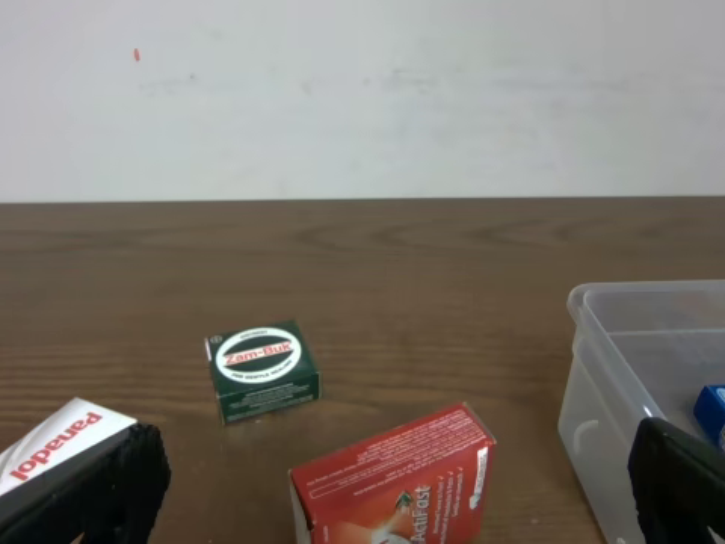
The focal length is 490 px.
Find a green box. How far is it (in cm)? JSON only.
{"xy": [265, 370], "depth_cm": 31.3}
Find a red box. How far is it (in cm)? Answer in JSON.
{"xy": [394, 490], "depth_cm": 19.5}
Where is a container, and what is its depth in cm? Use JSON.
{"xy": [674, 337], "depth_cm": 28.7}
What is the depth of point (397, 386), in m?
0.341
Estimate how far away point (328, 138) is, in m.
0.577
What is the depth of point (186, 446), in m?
0.293
